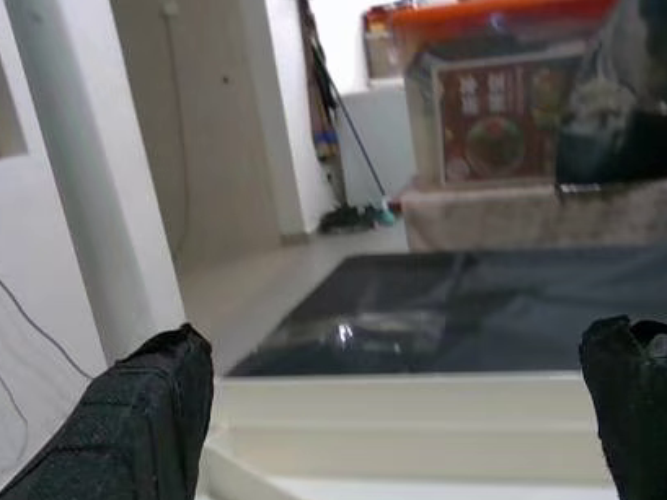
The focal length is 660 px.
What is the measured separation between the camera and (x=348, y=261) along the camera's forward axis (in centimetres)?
77.3

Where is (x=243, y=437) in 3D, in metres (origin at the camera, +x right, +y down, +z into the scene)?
(-0.050, 0.105, 0.371)

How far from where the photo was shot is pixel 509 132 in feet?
3.41

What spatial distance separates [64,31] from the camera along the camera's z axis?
37.5 centimetres

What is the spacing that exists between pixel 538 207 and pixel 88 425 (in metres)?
1.01

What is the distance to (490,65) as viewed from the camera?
3.348 feet

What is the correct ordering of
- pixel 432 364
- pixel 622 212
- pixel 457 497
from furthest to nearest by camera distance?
pixel 622 212 > pixel 432 364 > pixel 457 497

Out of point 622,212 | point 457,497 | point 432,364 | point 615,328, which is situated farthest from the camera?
point 622,212

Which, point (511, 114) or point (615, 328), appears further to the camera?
point (511, 114)

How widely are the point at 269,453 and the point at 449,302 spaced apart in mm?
288

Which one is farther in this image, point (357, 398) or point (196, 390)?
point (357, 398)

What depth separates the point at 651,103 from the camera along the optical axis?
3.258 ft

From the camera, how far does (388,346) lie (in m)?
0.53

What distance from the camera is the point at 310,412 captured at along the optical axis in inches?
14.98

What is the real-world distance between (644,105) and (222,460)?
88.9 cm

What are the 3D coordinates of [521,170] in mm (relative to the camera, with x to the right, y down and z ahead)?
(295, -124, 1051)

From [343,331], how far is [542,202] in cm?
55.6

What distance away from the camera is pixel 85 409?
78 millimetres

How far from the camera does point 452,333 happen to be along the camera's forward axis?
1.766 feet

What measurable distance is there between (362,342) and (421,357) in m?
0.06

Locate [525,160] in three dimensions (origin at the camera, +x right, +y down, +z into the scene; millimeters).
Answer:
(300, -139, 1044)

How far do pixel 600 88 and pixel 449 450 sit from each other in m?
0.81

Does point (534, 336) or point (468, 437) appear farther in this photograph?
point (534, 336)
